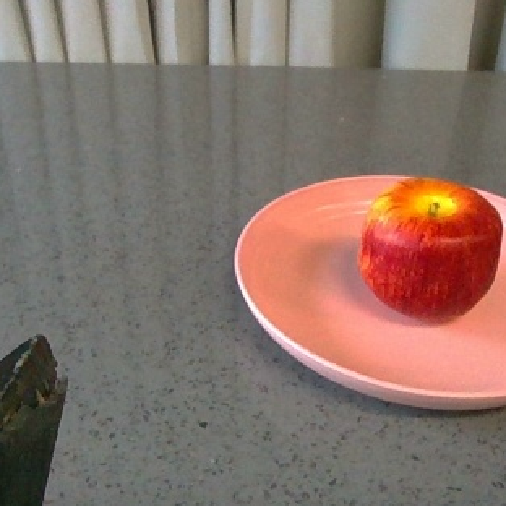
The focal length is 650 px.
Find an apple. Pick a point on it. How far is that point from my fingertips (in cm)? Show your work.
Where the fingertips would meet: at (314, 344), depth ≈ 10.2 cm
Apple: at (432, 232), depth ≈ 30.4 cm
Ahead = object depth − fingertip depth = 30.4 − 10.2 = 20.2 cm
Right of the fingertips ≈ 7.3 cm
Down from the fingertips ≈ -1.0 cm
Distance = √(ahead² + right² + down²) = √(20.2² + 7.3² + (-1.0)²) = 21.5 cm
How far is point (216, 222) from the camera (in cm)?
44.1
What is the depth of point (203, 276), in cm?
38.4
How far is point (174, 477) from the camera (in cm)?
26.1
